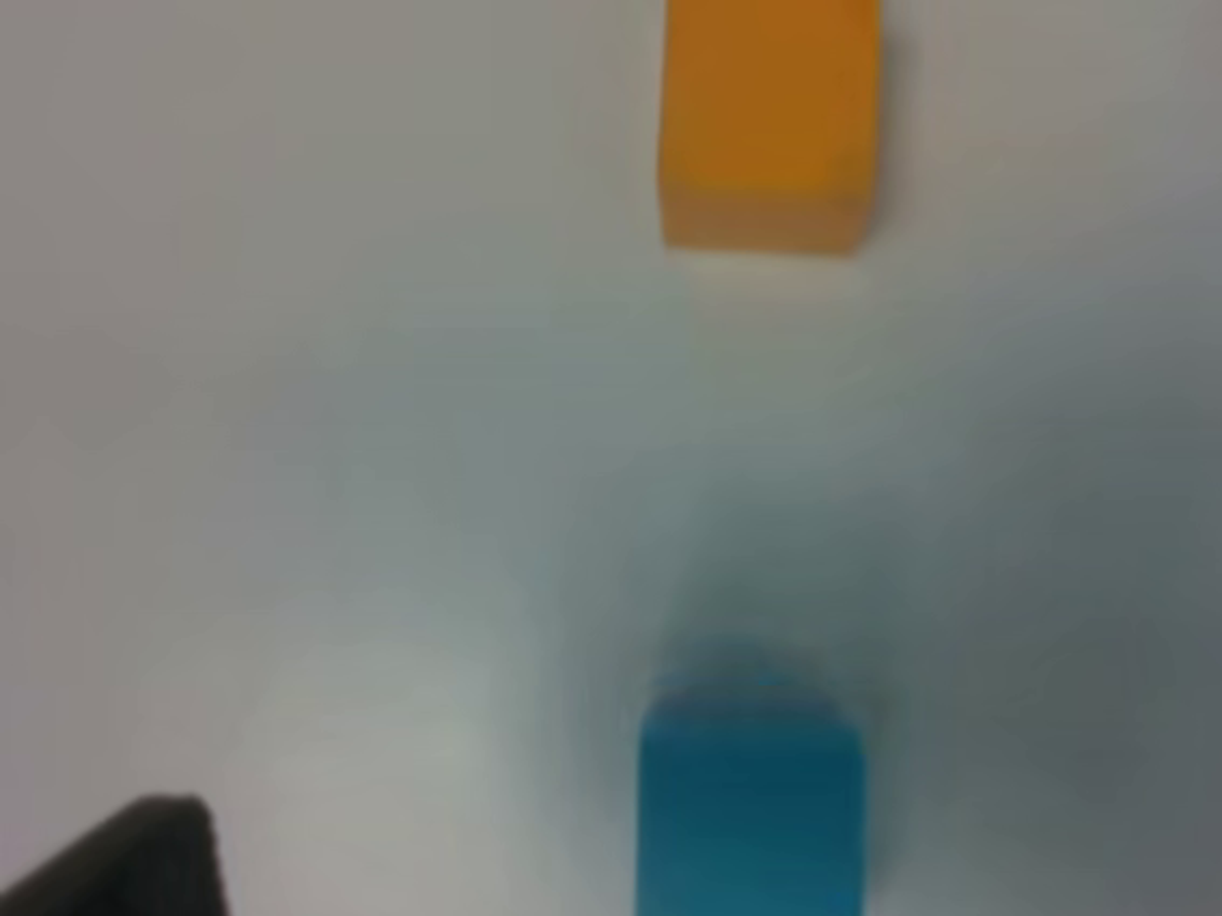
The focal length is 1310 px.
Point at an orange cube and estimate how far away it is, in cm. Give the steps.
Pixel: (770, 115)
Edge pixels: (661, 120), (878, 126)
Span in the image = sqrt((878 - 661)**2 + (126 - 120)**2) = 217 px
True span ~ 4.0 cm
Distance from the camera = focal length * true span / span in the image = 1310 * 4.0 / 217 = 24.1 cm
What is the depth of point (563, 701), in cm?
26.7
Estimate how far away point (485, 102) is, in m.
0.283
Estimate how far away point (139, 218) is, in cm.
27.9
